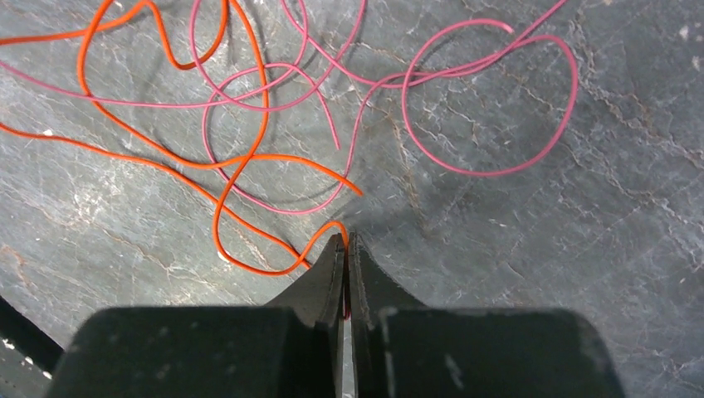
Q: camera to the spot at pixel <534, 89> distance pls
[A] 60 millimeters [B] 123 millimeters
A: B
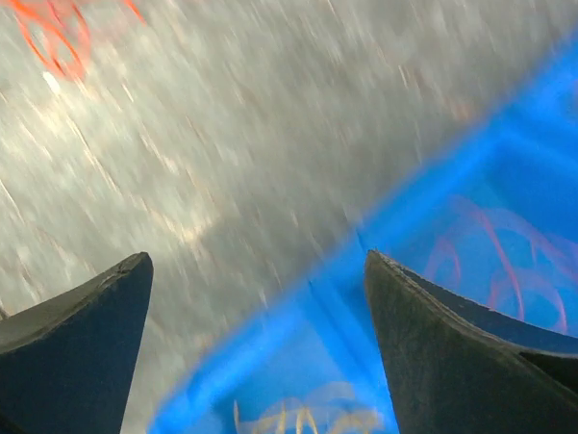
Q: camera to the spot at pixel <170, 178> distance pls
[A] 81 millimeters [B] 42 millimeters [C] 300 millimeters [D] 156 millimeters
A: C
